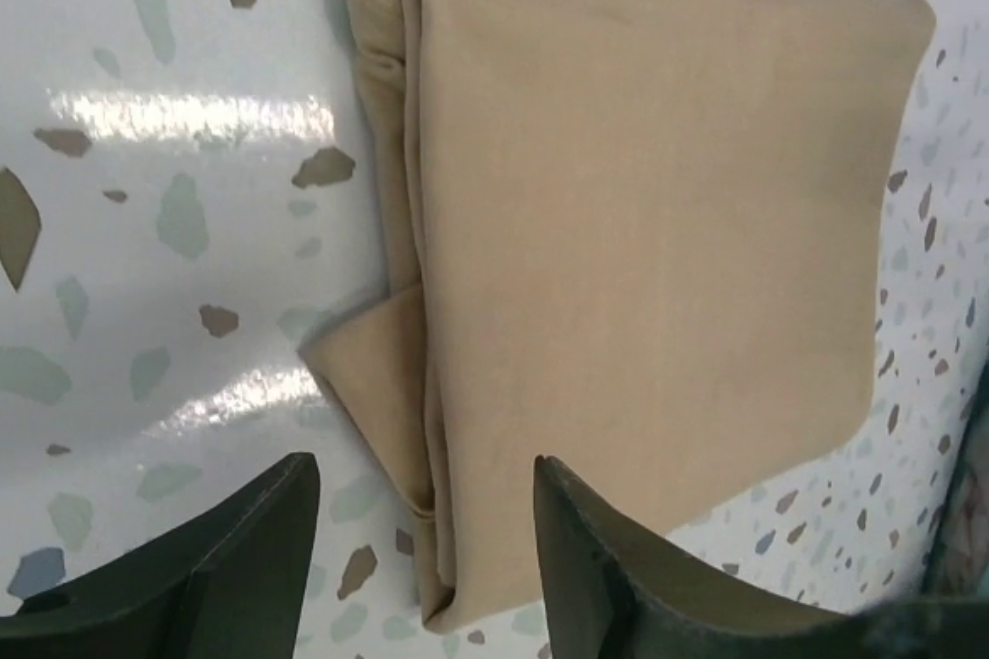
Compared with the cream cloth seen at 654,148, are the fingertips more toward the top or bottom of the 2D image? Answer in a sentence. The fingertips are nearer the bottom of the 2D image than the cream cloth seen at 654,148.
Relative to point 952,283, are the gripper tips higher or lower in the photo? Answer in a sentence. In the photo, the gripper tips appear lower than point 952,283.
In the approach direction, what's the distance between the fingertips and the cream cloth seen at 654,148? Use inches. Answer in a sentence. Looking down the gripper's axis, the fingertips are behind the cream cloth seen at 654,148 by 4.6 inches.
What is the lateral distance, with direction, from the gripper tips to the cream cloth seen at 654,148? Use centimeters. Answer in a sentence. Seen from the wrist camera, the cream cloth seen at 654,148 is offset from the fingertips by 7.4 centimeters to the right.
